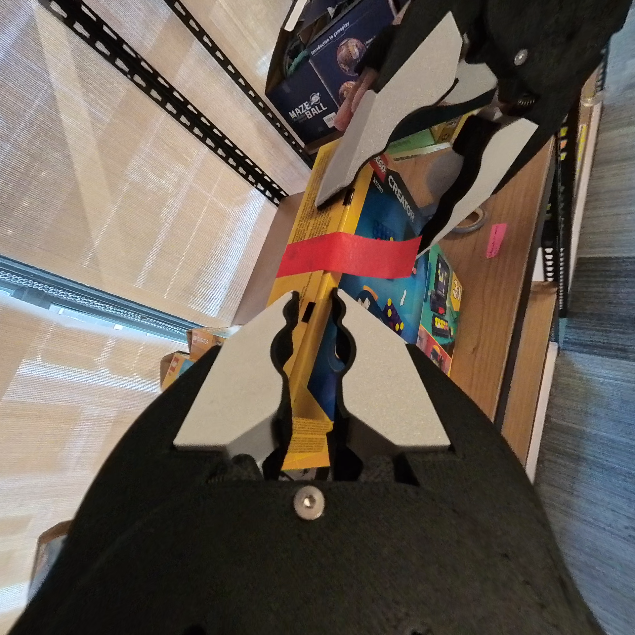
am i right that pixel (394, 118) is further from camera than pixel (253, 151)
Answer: no
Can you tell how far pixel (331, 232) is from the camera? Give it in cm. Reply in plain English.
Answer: Somewhere near 15.8 cm.
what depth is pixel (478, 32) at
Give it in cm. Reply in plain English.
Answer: I'd say 12.9 cm.
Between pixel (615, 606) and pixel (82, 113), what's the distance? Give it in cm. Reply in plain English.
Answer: 194.1 cm
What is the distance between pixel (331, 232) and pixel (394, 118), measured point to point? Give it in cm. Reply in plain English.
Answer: Roughly 6.6 cm.
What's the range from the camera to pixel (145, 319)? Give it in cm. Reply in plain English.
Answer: Close to 57.6 cm.
